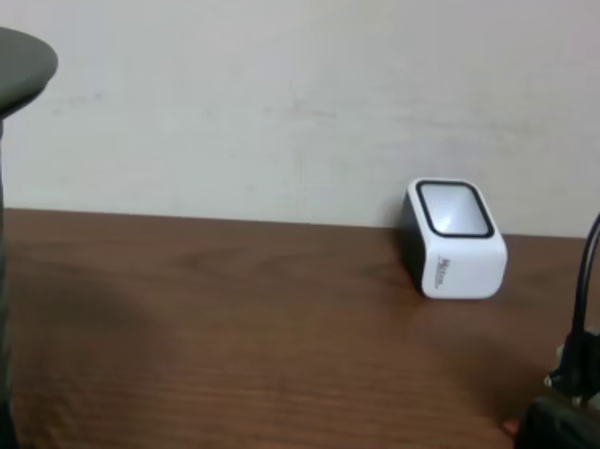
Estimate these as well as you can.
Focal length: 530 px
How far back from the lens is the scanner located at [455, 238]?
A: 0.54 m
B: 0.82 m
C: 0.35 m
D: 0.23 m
A: 0.54 m

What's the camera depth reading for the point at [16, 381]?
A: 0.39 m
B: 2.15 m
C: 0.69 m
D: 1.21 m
A: 0.39 m

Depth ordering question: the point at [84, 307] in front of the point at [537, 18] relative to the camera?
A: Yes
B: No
A: Yes

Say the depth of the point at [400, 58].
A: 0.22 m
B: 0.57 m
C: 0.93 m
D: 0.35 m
B: 0.57 m

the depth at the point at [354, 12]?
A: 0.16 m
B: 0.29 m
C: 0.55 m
C: 0.55 m

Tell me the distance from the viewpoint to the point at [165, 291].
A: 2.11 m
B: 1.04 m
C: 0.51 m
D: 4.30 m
C: 0.51 m

